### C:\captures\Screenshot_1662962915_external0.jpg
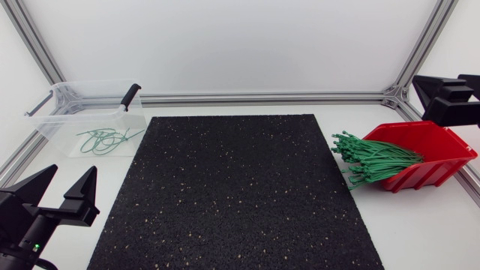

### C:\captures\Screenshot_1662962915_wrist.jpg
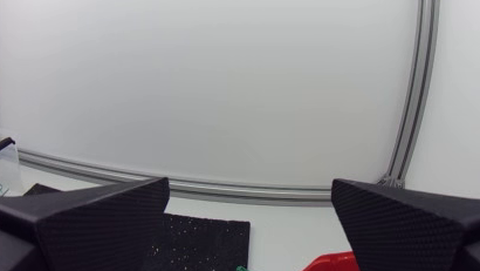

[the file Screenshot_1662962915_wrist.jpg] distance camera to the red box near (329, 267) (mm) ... 332
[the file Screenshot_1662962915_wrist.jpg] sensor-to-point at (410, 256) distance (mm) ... 51
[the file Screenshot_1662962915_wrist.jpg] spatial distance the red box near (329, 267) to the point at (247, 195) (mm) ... 326
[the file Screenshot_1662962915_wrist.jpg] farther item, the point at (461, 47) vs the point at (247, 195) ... point at (247, 195)
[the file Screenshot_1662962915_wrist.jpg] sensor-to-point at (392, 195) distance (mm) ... 64
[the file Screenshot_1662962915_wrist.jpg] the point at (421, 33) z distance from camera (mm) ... 462
